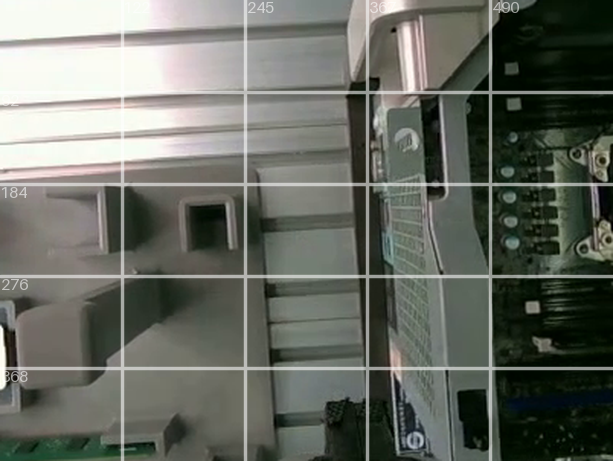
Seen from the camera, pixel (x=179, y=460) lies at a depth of 37 centimetres.
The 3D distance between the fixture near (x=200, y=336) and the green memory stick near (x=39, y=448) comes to 11 centimetres.
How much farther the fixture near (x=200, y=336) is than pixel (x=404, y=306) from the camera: 8 centimetres.
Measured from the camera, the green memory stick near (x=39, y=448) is 36 centimetres away.
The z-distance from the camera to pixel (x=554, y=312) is 35 centimetres.
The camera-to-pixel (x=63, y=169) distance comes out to 37 centimetres.
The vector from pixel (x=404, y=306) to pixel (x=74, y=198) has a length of 20 centimetres.
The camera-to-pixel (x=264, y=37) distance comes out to 37 centimetres.
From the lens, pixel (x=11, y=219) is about 37 centimetres away.
